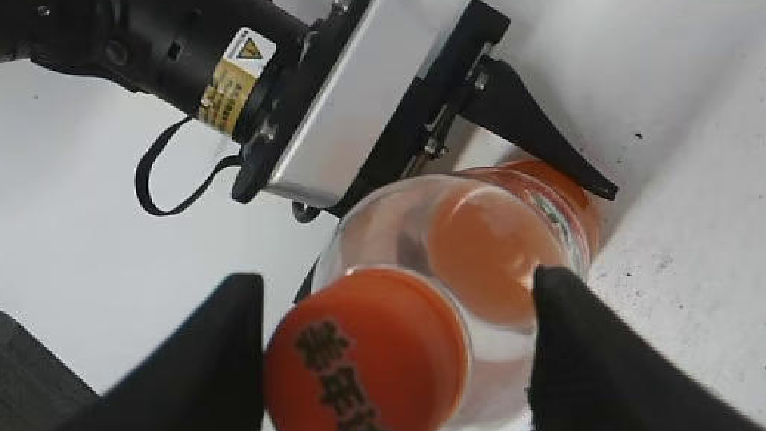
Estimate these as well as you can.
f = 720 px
- How far should the hand move laterally to line up with the cap in inches?
- I'd say 0.2 in left.
- What is the distance between the camera and the cap in inches?
- The cap sits about 4.1 in away.
